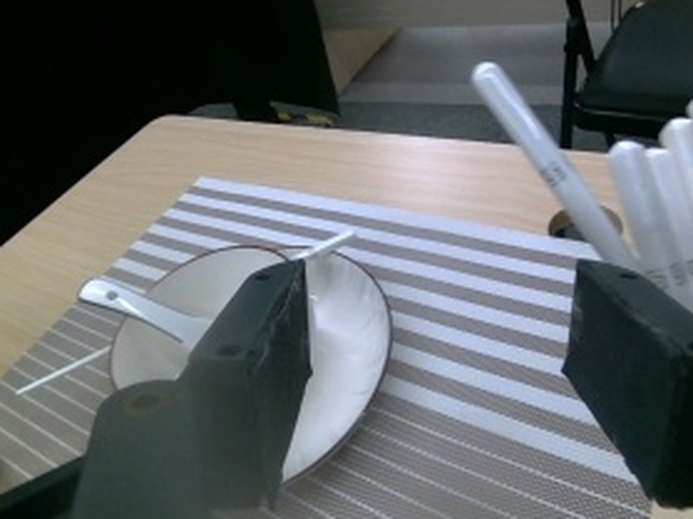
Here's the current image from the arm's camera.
Operator: How far is it from pixel 182,326 over to pixel 403,507 in inches?
Robot: Looks like 6.4 in.
Operator: Which is closer to the camera if you compare pixel 182,326 and pixel 403,507?
Robot: I'd say pixel 403,507.
Operator: How far from the camera would you say pixel 353,433 is in inches?
Robot: About 12.2 in from the camera.
Operator: How far do you reckon pixel 684,338 is from pixel 353,433 in inches?
Robot: Somewhere around 10.3 in.
Operator: How far do you reckon pixel 661,48 is from pixel 515,463 in inches?
Robot: Somewhere around 34.0 in.
Operator: distance camera pixel 515,463
Measure in inches.
Robot: Its depth is about 10.6 in.
Operator: which of pixel 408,63 and pixel 684,338 does the camera see from farther away
Robot: Pixel 408,63, I'd say.
